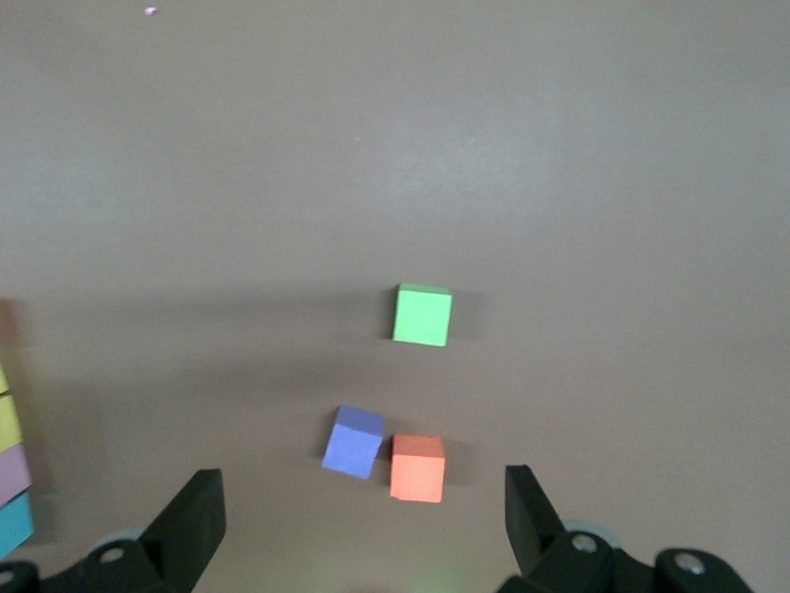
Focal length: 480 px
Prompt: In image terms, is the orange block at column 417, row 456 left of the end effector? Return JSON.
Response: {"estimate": false}

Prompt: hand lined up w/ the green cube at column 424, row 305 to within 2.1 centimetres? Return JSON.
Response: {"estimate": false}

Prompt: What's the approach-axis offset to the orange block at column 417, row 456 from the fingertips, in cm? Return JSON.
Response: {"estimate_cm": 39.7}

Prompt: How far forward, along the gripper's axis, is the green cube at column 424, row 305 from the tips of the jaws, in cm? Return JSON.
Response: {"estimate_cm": 38.4}

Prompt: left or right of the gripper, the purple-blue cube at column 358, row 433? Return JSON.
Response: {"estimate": "left"}

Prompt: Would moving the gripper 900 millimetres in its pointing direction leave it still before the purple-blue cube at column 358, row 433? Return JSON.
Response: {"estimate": false}

